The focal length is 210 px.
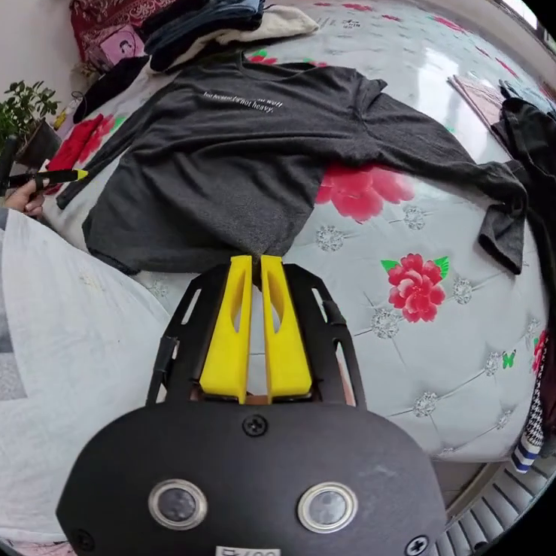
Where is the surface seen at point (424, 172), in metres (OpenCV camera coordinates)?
(0.214, -0.141, 0.240)

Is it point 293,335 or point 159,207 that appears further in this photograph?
point 159,207

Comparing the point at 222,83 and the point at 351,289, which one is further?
the point at 222,83

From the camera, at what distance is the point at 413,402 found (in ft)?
0.657

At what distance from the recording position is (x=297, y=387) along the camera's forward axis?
6.2cm

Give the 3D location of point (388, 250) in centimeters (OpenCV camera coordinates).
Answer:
(13.4, -3.0, 23.6)

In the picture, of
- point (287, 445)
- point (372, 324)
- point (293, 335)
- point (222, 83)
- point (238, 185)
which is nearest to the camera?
point (287, 445)

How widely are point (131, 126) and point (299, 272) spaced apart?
59.9 centimetres

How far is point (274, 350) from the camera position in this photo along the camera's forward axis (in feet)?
0.235

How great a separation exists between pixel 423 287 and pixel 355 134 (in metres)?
0.233

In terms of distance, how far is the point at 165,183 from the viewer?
0.968ft

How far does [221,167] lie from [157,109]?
280mm

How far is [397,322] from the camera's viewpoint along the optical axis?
0.221 m

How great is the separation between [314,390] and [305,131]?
0.336 meters

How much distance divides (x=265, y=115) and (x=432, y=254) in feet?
1.098

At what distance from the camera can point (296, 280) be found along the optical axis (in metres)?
0.100

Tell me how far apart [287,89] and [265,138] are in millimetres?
155

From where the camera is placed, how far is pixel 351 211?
0.252m

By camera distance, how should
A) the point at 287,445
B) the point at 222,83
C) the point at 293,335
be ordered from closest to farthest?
1. the point at 287,445
2. the point at 293,335
3. the point at 222,83

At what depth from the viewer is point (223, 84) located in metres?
0.341

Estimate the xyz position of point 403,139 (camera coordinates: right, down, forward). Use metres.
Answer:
(0.201, -0.203, 0.252)

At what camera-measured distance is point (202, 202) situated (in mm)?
278
